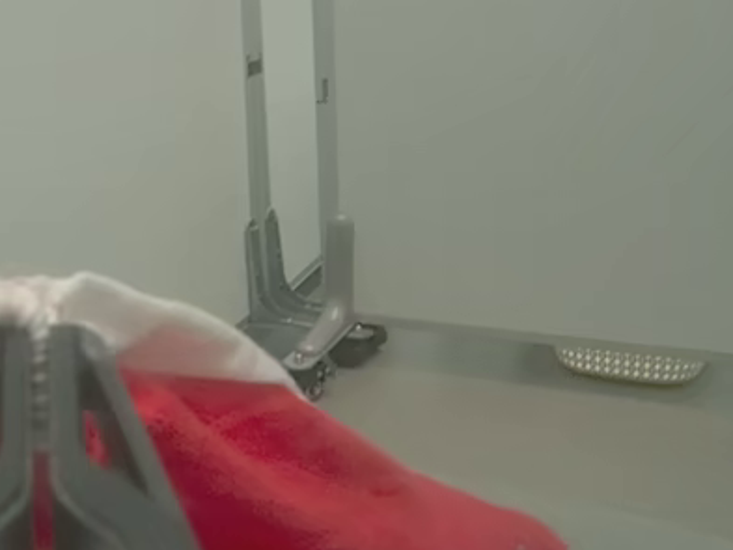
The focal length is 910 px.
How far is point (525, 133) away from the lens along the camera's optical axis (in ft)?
4.188

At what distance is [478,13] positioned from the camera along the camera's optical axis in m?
1.249

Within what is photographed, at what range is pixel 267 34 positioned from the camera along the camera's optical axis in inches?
56.09

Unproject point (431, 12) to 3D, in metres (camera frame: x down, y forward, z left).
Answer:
(-0.336, 1.268, -0.076)

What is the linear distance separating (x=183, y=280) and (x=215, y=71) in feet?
1.015

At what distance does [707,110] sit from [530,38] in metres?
0.209

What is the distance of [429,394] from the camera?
133.0 centimetres

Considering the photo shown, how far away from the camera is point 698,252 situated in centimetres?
125.3

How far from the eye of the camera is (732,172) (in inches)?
47.69

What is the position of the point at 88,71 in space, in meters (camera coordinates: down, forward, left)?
(-0.245, 1.066, 0.321)

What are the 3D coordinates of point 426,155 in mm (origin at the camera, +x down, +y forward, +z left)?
(-160, 1331, -72)

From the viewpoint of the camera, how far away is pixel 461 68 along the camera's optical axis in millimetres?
1276

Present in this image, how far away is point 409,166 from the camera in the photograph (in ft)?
4.406

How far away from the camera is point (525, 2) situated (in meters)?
1.228

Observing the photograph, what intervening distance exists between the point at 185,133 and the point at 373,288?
0.358m

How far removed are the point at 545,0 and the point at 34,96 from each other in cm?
62.1
